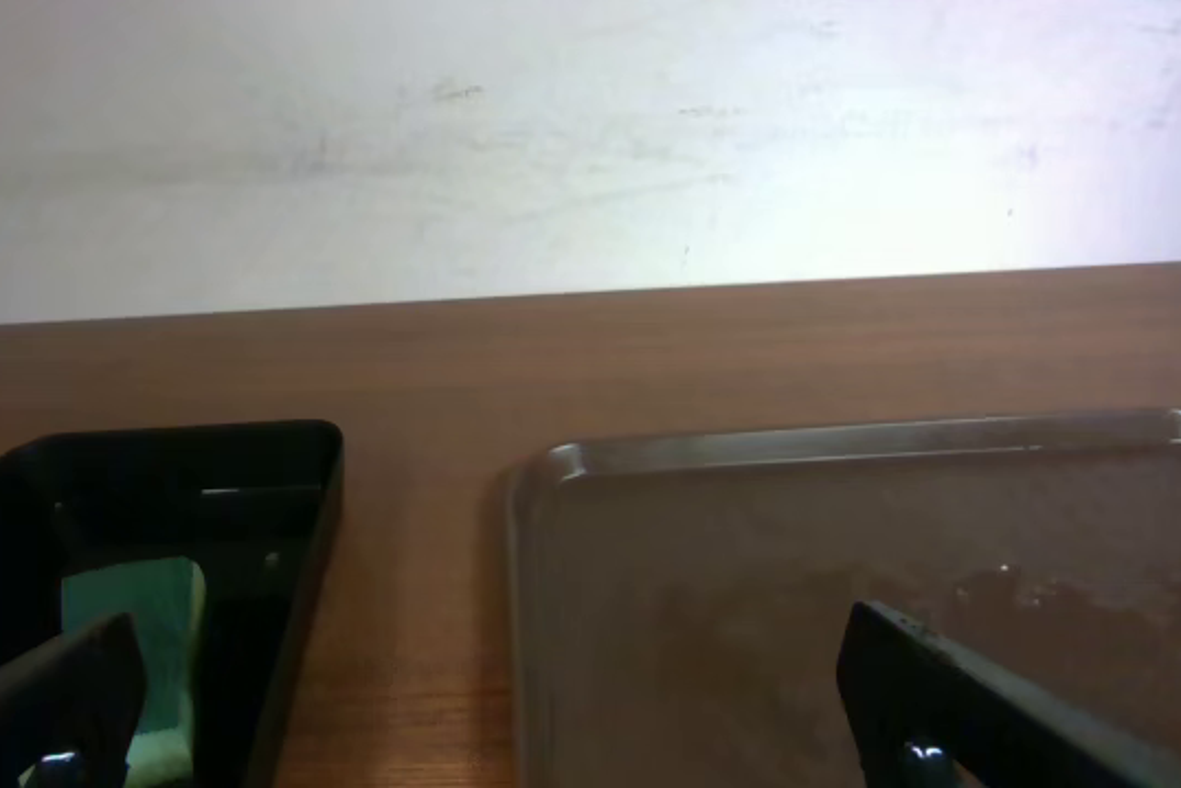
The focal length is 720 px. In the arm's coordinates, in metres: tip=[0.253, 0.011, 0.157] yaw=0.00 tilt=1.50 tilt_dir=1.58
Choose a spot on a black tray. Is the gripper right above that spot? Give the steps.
Black tray: at (218, 494)
Spot straight below the gripper: below the picture
Gap right in the picture: about -0.161 m
Gap up in the picture: about 0.241 m
Picture right, in the arm's axes = (cos(yaw), sin(yaw)) = (cos(0.00), sin(0.00)) = (1.000, 0.000)
Picture up, in the arm's axes = (-sin(yaw), cos(yaw)) = (0.000, 1.000)
Move = gap right * picture right + gap up * picture up = -0.161 * (1.000, 0.000) + 0.241 * (0.000, 1.000) = (-0.161, 0.241) m
Goal = tip + move = (0.253, 0.011) + (-0.161, 0.241) = (0.092, 0.252) m
Distance to move = sqrt((-0.161)^2 + 0.241^2) = 0.290 m
Lined up (within 0.02 m)? 0.290 >= 0.02, so no
